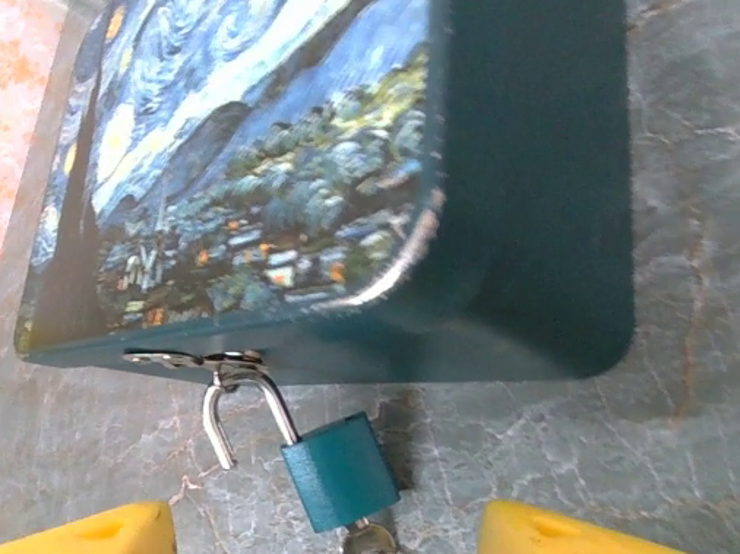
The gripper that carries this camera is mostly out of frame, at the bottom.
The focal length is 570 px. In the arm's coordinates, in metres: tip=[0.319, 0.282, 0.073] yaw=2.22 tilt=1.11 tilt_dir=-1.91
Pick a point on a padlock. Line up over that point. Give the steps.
Padlock: at (341, 471)
Spot straight below the gripper: (511, 531)
Offset right in the picture ~ -0.035 m
Offset up in the picture ~ 0.015 m
Picture right, in the arm's axes = (cos(yaw), sin(yaw)) = (cos(2.22), sin(2.22)) = (-0.605, 0.797)
Picture up, in the arm's axes = (-sin(yaw), cos(yaw)) = (-0.797, -0.605)
Move = offset right * picture right + offset up * picture up = -0.035 * (-0.605, 0.797) + 0.015 * (-0.797, -0.605) = (0.009, -0.037) m
New position = tip + move = (0.319, 0.282) + (0.009, -0.037) = (0.328, 0.245) m
Length of the move = sqrt(0.009**2 + (-0.037)**2) = 0.038 m
Lined up already (within 0.02 m)? 0.038 >= 0.02, so no
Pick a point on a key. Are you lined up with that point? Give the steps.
Key: at (363, 547)
Spot straight below the gripper: (511, 531)
Offset right in the picture ~ -0.045 m
Offset up in the picture ~ -0.003 m
Picture right, in the arm's axes = (cos(yaw), sin(yaw)) = (cos(2.22), sin(2.22)) = (-0.605, 0.797)
Picture up, in the arm's axes = (-sin(yaw), cos(yaw)) = (-0.797, -0.605)
Move = offset right * picture right + offset up * picture up = -0.045 * (-0.605, 0.797) + (-0.003) * (-0.797, -0.605) = (0.030, -0.034) m
New position = tip + move = (0.319, 0.282) + (0.030, -0.034) = (0.349, 0.248) m
Length of the move = sqrt(0.030**2 + (-0.034)**2) = 0.045 m
Lined up (within 0.02 m)? 0.045 >= 0.02, so no
